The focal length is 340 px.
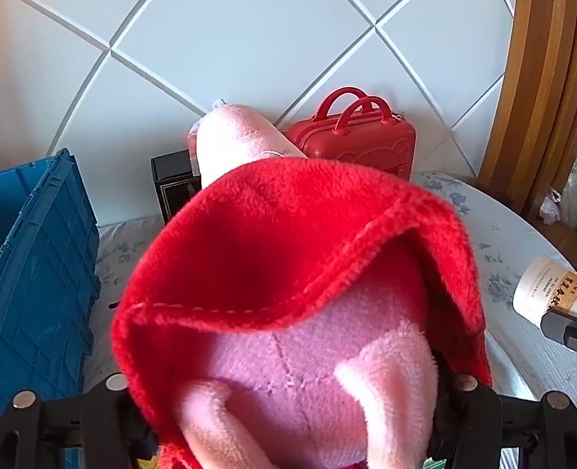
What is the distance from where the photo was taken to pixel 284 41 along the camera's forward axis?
0.66 m

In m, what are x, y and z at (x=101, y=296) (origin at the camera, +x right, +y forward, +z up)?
(-0.393, 0.636, -0.132)

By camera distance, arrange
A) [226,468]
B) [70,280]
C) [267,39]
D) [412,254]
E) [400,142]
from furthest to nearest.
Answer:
[400,142], [267,39], [70,280], [412,254], [226,468]

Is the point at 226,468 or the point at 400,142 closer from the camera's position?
the point at 226,468

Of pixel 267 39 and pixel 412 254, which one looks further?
pixel 267 39

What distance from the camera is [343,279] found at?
70 millimetres

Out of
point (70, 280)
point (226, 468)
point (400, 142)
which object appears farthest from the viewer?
point (400, 142)

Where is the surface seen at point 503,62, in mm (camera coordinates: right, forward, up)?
(672, 810, 532)

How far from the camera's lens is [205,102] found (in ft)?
2.31

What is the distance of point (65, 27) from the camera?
1.618 ft

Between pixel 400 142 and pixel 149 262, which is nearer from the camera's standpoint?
pixel 149 262

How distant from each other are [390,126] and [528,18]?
1.811ft

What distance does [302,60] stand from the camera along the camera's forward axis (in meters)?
0.70

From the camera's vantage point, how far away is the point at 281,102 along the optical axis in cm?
75.3

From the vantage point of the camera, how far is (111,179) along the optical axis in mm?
748

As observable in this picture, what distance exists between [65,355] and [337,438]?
435mm

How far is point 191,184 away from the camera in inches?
25.73

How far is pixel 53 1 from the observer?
17.54 inches

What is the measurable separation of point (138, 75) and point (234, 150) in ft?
2.05

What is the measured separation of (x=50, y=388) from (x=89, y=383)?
20.5 cm

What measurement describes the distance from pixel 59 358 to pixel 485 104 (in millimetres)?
1215

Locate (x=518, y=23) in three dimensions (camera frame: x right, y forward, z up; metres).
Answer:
(0.636, 0.643, 0.575)

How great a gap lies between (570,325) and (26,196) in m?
0.77
